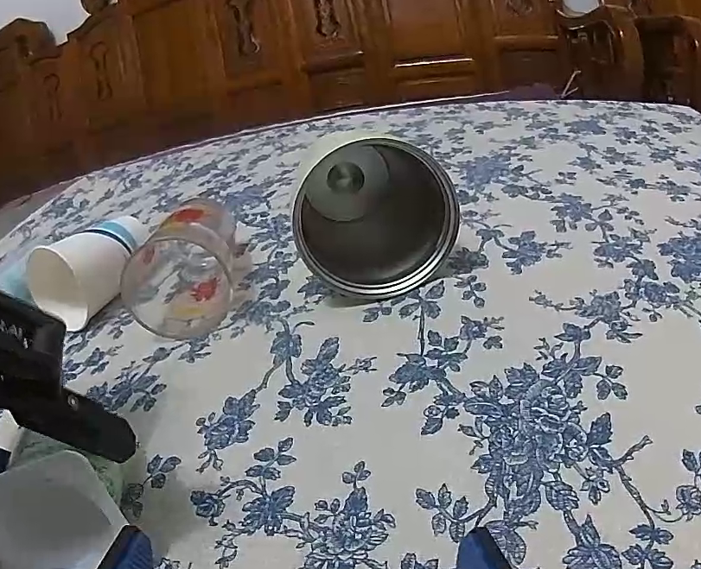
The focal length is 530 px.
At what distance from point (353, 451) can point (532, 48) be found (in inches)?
50.73

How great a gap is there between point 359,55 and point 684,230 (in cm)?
115.4

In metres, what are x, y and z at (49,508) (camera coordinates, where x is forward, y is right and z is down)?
(0.152, -0.105, 0.074)

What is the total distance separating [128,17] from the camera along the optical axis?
4.563 feet

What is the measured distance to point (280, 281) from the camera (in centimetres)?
34.8

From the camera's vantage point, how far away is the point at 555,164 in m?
0.45

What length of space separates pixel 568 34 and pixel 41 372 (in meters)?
1.21

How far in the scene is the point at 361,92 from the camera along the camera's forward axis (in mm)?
1340

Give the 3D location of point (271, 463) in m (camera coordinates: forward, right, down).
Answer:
(0.210, -0.033, 0.074)

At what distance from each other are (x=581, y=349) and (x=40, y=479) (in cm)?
23.5

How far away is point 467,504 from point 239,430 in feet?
0.36

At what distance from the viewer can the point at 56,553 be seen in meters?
0.16

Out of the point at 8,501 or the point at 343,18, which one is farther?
the point at 343,18

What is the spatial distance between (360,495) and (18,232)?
717 millimetres

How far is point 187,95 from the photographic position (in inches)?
56.77

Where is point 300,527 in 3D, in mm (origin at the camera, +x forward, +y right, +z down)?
(179, -18, 88)

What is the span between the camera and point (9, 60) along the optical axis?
1.50 metres

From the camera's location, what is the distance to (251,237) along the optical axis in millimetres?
421

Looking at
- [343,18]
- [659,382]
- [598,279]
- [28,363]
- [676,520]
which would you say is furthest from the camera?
[343,18]

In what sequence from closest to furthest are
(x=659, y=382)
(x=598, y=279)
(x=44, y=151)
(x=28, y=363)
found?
(x=28, y=363)
(x=659, y=382)
(x=598, y=279)
(x=44, y=151)

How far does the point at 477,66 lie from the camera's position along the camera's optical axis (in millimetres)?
1250

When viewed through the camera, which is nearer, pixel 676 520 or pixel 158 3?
pixel 676 520

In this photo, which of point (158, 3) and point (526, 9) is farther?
point (158, 3)
